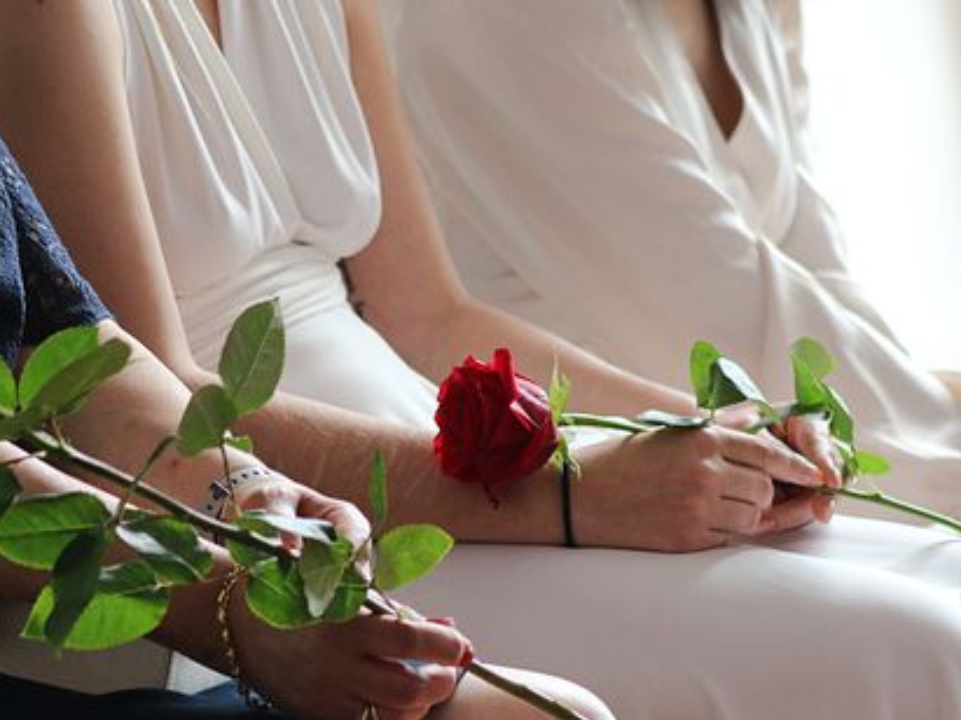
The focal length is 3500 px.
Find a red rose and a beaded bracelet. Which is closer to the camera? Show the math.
Red rose: pixel (492, 424), depth: about 178.2 cm
Beaded bracelet: pixel (232, 644), depth: about 156.3 cm
Comparison: 156.3 < 178.2
Closer to the camera: beaded bracelet
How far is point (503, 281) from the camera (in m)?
2.511
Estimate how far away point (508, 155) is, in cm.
244.8
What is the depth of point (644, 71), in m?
2.430
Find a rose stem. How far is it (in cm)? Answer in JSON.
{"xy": [372, 604], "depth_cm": 149.8}
